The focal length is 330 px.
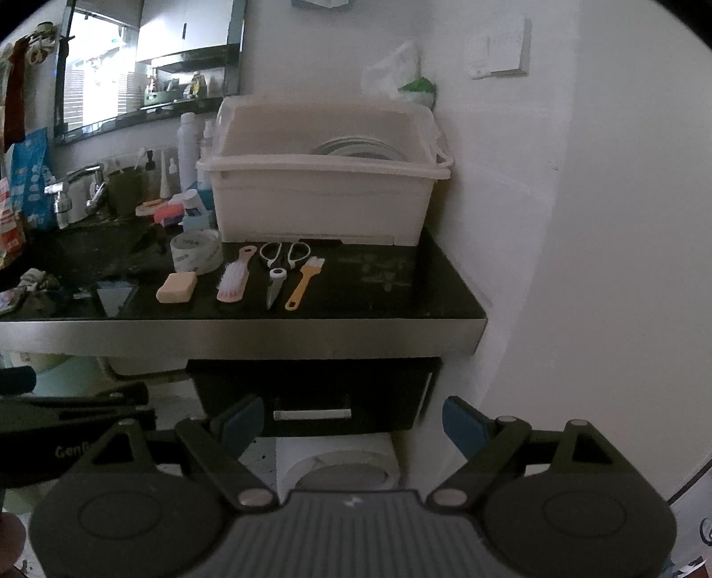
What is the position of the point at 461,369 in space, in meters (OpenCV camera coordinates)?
(0.174, 0.079, 0.529)

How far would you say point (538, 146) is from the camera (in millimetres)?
296

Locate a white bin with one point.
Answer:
(337, 463)

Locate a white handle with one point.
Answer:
[312, 415]

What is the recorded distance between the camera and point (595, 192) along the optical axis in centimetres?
22.7

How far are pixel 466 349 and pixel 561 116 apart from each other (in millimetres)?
353

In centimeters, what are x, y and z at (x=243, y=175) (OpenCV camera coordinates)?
(-18.1, -23.4, 46.9)

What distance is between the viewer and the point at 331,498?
5.5 cm

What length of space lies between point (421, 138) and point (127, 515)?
1.987ft

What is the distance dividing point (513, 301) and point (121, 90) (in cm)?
101.5

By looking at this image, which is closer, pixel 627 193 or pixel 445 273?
pixel 627 193

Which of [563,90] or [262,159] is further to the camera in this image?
[262,159]

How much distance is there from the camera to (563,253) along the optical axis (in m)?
0.28

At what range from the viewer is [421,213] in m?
0.56

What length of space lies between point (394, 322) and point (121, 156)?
2.664 feet

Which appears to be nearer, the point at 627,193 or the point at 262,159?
the point at 627,193

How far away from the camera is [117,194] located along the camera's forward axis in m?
0.54

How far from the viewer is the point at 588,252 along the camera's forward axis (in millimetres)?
249

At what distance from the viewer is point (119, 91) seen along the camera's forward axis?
0.54 metres
